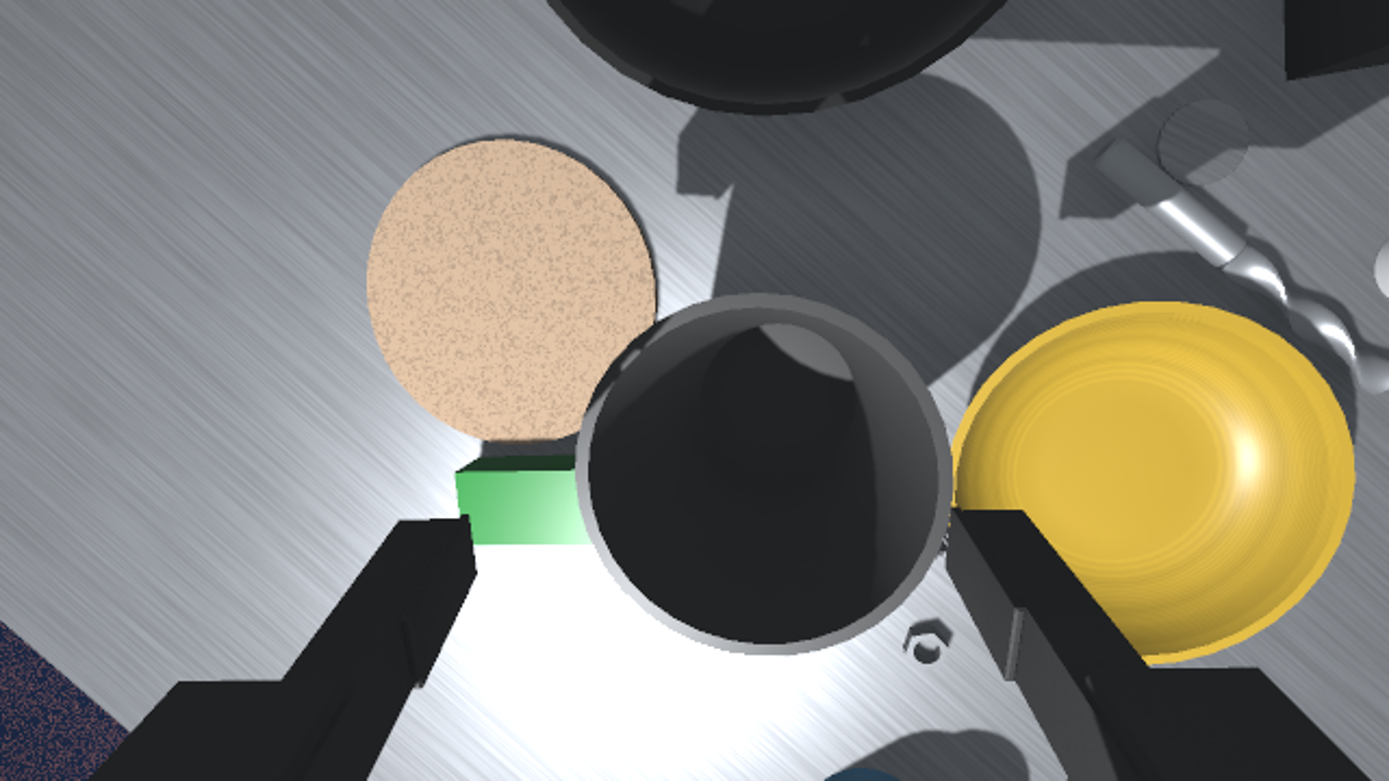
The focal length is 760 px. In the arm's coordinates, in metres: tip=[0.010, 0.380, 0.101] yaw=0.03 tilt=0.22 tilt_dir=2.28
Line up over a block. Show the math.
Block: at (521, 502)
Where the gripper would land: (756, 408)
Error right in the image ≈ -0.078 m
Error up in the image ≈ -0.029 m
Image right, in the arm's axes = (cos(yaw), sin(yaw)) = (cos(0.03), sin(0.03)) = (1.000, 0.030)
Image up, in the arm's axes = (-sin(yaw), cos(yaw)) = (-0.030, 1.000)
Move = error right × image right + error up × image up = -0.078 × (1.000, 0.030) + (-0.029) × (-0.030, 1.000) = (-0.077, -0.031) m
New position = tip + move = (0.010, 0.380) + (-0.077, -0.031) = (-0.067, 0.349) m
Distance to move = √((-0.077)² + (-0.031)²) = 0.083 m
Lined up before moving (within 0.02 m)? 0.083 ≥ 0.02, so no
